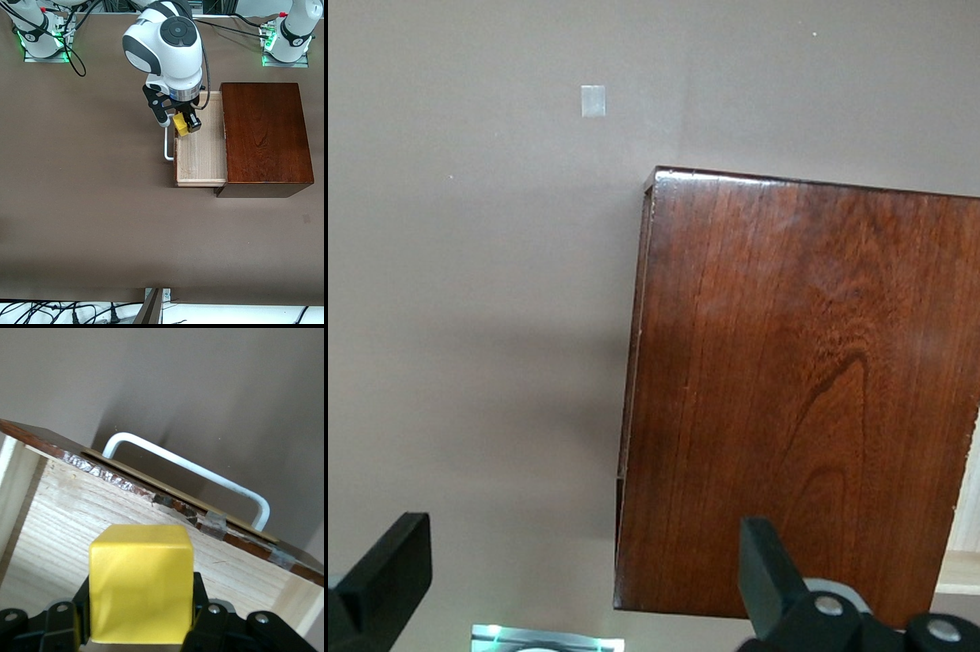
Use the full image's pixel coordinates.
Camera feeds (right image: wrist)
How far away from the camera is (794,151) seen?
55.7cm

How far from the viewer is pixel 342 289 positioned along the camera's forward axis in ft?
1.818

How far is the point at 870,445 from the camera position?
0.402 metres

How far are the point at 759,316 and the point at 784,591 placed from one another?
0.892ft

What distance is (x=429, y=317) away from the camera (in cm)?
56.8

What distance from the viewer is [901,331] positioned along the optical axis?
384mm

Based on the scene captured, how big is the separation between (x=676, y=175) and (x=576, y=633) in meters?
0.599

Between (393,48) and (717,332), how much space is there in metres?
0.435

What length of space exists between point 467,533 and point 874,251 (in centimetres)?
54.9

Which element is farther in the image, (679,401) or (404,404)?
(404,404)

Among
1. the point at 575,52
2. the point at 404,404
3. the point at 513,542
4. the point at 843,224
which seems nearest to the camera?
the point at 843,224

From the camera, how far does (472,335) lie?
0.575 meters

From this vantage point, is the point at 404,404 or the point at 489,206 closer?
the point at 489,206

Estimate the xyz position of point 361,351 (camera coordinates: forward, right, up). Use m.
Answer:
(0.570, -0.330, -0.028)

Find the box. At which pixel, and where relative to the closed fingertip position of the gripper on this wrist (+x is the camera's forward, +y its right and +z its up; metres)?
(812, 394), offset (0.228, 0.136, 0.014)

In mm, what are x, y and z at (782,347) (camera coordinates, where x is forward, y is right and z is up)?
(381, 91, -15)

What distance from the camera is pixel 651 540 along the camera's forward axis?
407 mm

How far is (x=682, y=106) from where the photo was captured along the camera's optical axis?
0.540 metres
